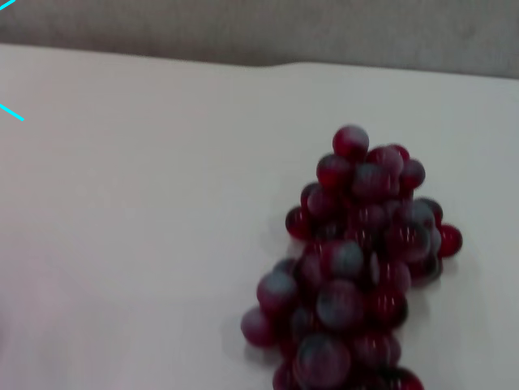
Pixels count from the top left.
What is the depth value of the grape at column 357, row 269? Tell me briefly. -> 0.225 m.
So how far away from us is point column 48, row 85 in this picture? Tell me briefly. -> Approximately 0.462 m.
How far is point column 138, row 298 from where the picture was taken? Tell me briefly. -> About 0.265 m from the camera.
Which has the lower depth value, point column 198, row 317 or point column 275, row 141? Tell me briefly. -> I'd say point column 198, row 317.
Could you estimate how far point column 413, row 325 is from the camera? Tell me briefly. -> Roughly 0.254 m from the viewpoint.
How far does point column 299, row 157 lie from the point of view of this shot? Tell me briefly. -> I'd estimate 0.376 m.
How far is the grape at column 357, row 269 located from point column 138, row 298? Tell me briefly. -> roughly 0.119 m
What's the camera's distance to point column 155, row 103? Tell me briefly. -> Close to 0.440 m.
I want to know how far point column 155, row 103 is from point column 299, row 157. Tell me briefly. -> ~0.150 m
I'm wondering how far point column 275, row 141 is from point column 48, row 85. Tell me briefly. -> I get 0.228 m.
